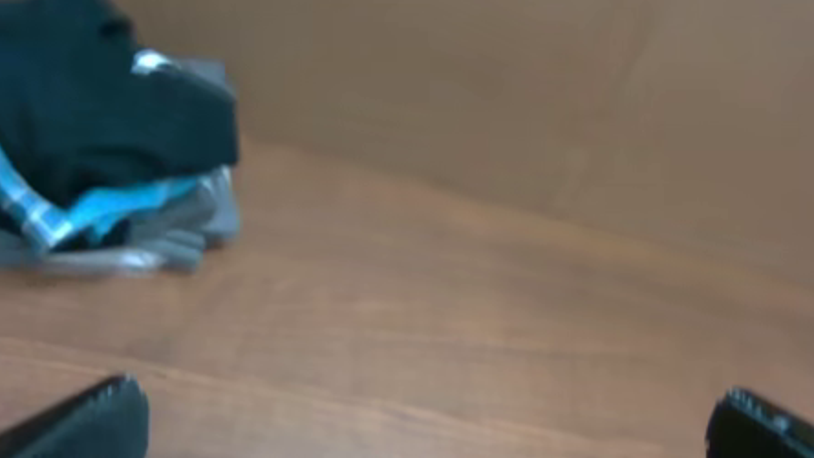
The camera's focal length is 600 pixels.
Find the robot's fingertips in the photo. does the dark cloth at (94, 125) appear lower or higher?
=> higher
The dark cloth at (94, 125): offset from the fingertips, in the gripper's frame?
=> 25.7 centimeters left; 7.4 centimeters down; 35.5 centimeters forward
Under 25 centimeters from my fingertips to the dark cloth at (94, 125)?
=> no
